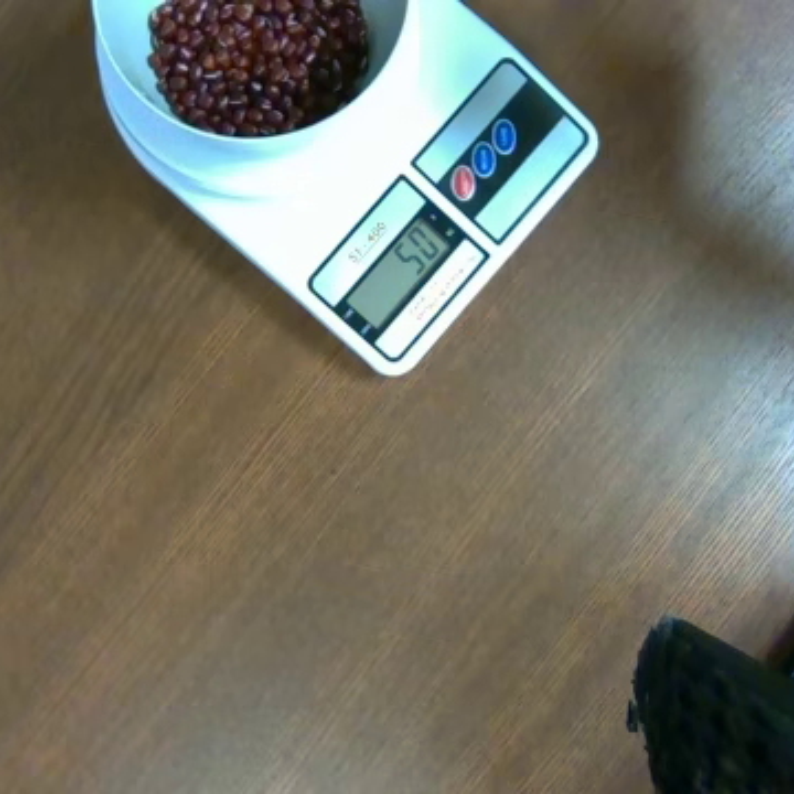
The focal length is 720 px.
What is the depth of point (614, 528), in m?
0.341
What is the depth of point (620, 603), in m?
0.340
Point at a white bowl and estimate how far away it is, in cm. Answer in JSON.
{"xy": [237, 166], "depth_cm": 31.0}
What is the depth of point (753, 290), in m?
0.345
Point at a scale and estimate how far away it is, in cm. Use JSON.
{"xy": [384, 206], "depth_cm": 32.7}
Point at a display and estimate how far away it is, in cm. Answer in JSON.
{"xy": [404, 267], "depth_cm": 32.9}
